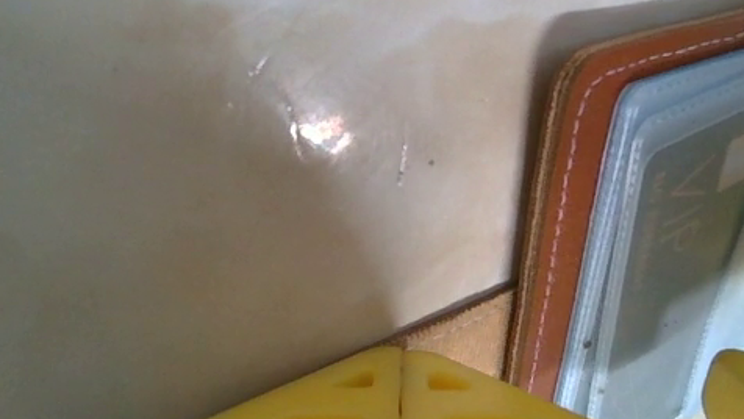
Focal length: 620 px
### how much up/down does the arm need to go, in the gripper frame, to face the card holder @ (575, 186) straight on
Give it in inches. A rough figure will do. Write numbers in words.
up one inch

